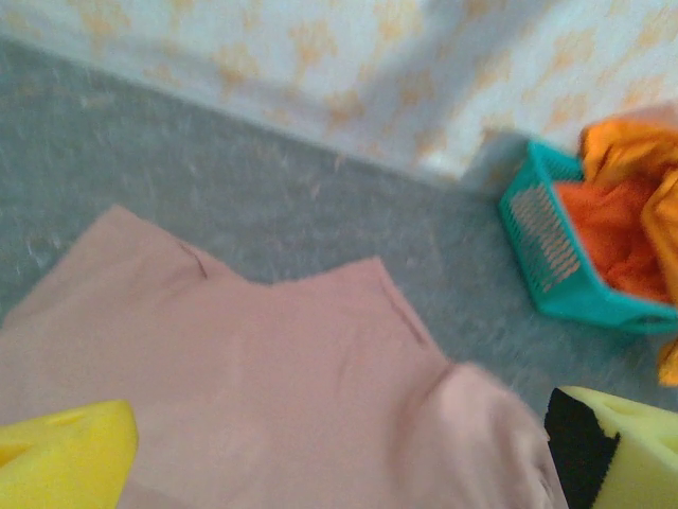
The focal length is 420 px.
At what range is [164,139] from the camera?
0.421 metres

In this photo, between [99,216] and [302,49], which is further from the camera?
[302,49]

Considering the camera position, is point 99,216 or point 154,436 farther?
point 99,216

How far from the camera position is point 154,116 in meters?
0.431

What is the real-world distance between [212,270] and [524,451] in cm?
30.4

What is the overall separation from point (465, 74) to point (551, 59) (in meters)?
0.104

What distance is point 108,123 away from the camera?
399 mm

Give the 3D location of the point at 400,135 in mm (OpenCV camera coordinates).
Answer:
(94, -169, 584)

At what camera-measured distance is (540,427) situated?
14.60 inches

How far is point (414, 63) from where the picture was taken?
0.496 m

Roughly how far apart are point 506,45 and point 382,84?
0.490ft

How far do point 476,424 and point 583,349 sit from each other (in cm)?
32.7

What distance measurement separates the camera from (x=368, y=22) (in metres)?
0.453

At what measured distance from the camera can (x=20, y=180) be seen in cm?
33.0

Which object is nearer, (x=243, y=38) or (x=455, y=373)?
(x=455, y=373)

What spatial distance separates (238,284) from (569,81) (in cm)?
49.0

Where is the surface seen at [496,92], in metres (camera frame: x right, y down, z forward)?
(0.211, -0.211, 0.538)

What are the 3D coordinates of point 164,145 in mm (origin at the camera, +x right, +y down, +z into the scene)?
(-170, -110, 416)

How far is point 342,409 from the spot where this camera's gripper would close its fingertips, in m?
0.274

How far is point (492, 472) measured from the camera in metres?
0.325

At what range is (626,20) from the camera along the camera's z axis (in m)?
0.472

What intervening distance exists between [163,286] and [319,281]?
147 millimetres

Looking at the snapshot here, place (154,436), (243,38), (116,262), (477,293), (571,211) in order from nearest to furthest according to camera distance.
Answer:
(154,436) → (116,262) → (243,38) → (477,293) → (571,211)

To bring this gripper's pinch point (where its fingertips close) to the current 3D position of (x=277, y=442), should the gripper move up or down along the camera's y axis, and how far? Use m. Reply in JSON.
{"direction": "down", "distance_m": 0.107}

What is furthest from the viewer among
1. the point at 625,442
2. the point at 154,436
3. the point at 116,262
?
the point at 116,262

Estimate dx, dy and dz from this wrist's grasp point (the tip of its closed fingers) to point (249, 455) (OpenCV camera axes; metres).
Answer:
(-0.063, 0.111, 0.208)

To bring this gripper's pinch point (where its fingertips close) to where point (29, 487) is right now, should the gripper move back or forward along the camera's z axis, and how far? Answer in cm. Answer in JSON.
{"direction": "back", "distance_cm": 2.9}
